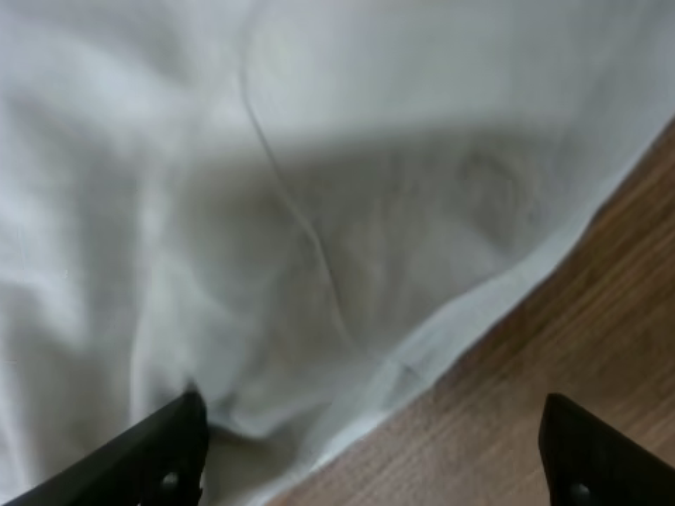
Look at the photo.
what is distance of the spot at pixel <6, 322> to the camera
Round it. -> 4 inches.
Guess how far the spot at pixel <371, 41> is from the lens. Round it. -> 3 inches.
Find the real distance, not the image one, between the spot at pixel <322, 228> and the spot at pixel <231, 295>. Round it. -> 1 inch.
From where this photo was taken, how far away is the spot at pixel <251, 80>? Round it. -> 3 inches.
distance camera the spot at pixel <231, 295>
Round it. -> 4 inches.
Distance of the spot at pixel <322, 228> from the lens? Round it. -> 3 inches.
